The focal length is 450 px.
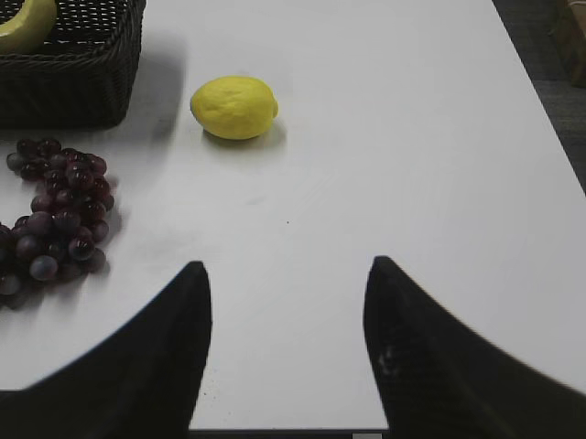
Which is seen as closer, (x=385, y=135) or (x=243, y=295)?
(x=243, y=295)

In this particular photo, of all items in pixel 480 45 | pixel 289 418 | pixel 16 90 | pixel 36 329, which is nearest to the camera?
pixel 289 418

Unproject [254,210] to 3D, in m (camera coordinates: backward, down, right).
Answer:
(-0.425, 0.008, -0.039)

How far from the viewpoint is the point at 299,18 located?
24.08 inches

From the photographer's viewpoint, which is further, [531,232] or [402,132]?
[402,132]

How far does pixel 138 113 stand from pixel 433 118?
0.327m

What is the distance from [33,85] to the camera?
42.8cm

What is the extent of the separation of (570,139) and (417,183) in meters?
1.328

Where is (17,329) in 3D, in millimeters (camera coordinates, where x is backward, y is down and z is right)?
(-371, 104, -227)

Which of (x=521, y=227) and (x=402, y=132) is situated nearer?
(x=521, y=227)

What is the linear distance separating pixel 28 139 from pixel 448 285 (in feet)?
1.400

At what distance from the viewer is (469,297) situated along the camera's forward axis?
359mm

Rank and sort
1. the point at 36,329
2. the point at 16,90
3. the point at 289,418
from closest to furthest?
the point at 289,418 < the point at 36,329 < the point at 16,90

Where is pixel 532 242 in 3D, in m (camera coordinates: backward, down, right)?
(-0.385, 0.034, 0.202)

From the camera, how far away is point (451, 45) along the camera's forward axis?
565mm

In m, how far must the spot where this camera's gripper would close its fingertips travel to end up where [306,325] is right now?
0.245

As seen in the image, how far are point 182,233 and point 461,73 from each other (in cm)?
36.8

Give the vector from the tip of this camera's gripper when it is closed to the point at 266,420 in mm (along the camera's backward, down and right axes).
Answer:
(-198, 128, -19)

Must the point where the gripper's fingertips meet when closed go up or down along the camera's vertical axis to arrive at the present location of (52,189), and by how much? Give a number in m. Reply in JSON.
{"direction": "up", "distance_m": 0.037}

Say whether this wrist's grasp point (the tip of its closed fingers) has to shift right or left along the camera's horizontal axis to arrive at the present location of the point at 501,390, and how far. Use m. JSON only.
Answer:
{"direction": "right", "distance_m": 0.032}

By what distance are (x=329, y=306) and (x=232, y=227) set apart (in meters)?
0.118

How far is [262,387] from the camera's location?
332mm

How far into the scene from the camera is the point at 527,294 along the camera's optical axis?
35.7cm

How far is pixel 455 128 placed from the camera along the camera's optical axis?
0.476 metres

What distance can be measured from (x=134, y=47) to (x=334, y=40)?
9.71 inches

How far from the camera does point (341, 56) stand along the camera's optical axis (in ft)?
1.839

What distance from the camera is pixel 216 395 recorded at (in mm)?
332
